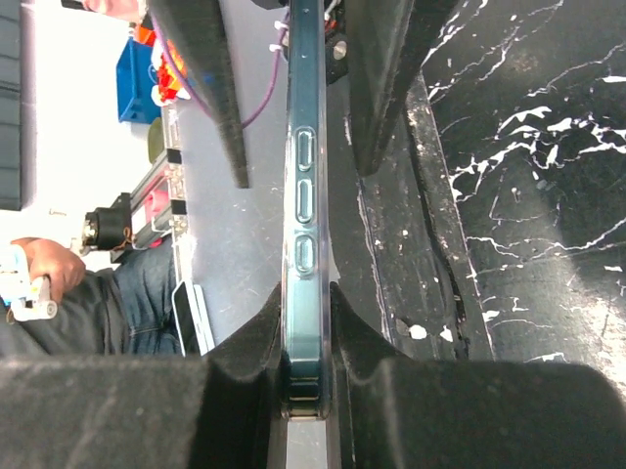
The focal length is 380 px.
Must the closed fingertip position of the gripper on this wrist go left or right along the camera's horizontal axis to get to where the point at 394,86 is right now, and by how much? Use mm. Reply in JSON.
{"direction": "right", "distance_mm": 27}

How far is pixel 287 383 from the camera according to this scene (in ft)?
0.263

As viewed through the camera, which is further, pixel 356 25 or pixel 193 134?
pixel 193 134

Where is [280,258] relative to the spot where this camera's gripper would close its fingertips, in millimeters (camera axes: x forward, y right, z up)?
(354, -42, -6)

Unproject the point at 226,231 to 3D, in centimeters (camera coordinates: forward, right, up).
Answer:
(61.7, -14.0, 1.2)

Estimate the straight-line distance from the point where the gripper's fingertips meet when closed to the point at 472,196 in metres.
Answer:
0.210

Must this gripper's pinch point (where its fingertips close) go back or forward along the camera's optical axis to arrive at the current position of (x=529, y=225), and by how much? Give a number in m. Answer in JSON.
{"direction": "forward", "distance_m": 0.124}

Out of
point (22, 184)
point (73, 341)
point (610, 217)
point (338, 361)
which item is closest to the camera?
point (338, 361)

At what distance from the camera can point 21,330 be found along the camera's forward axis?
81.8 cm

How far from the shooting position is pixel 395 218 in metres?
0.367

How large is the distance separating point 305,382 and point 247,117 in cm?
54.5

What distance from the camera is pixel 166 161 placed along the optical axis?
0.761 meters

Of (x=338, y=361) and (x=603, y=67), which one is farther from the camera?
(x=603, y=67)

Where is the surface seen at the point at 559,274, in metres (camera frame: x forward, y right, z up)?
(0.258, 0.167, -0.024)

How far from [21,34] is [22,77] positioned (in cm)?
25.1

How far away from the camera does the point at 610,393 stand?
0.033 m

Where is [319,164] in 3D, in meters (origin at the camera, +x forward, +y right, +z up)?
(0.097, 0.001, 0.019)

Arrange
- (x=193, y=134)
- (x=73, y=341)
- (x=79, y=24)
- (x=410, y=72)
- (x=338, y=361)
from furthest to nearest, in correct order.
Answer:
1. (x=79, y=24)
2. (x=73, y=341)
3. (x=193, y=134)
4. (x=410, y=72)
5. (x=338, y=361)

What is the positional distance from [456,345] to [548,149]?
0.547 ft

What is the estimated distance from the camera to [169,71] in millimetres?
710

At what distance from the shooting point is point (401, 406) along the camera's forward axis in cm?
3.7

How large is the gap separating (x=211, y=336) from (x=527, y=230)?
52.0cm

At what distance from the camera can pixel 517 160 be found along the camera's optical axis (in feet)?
0.918

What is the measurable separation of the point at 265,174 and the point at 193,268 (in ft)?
0.925

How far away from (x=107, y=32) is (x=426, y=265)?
107.95 inches

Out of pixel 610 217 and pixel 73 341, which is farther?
pixel 73 341

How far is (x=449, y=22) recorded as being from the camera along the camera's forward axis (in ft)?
1.059
